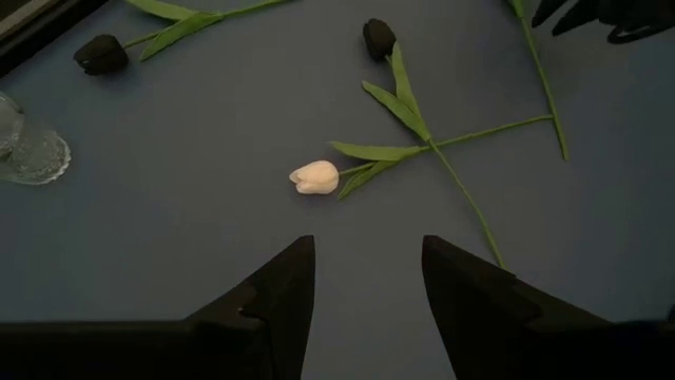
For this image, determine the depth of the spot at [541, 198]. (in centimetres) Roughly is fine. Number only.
40

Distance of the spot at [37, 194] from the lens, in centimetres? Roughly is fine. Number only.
33

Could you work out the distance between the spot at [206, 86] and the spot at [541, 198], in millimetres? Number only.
408

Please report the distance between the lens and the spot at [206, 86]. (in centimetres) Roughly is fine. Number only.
38

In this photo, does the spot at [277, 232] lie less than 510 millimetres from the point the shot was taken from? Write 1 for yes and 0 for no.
1

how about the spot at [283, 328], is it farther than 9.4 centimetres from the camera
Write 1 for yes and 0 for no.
0

